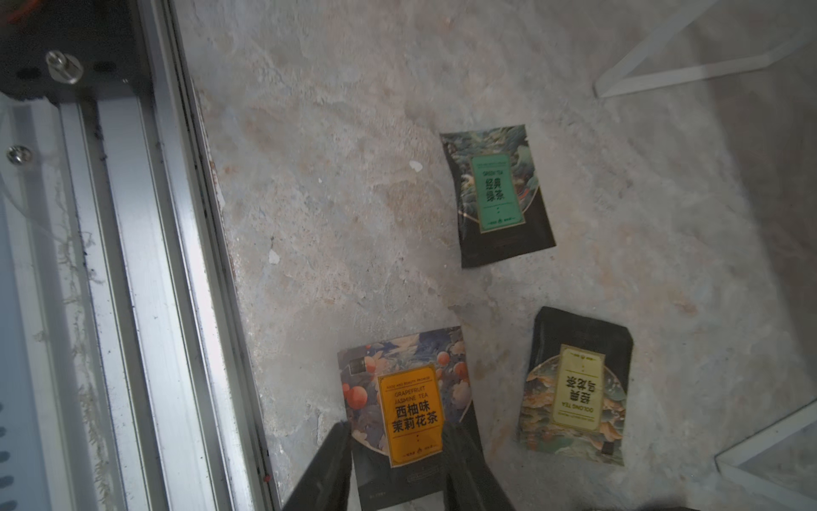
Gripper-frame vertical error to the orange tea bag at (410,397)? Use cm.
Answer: 5.6 centimeters down
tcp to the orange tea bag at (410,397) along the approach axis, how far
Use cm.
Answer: 6.3 centimeters
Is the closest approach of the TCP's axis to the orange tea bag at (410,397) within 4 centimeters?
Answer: no
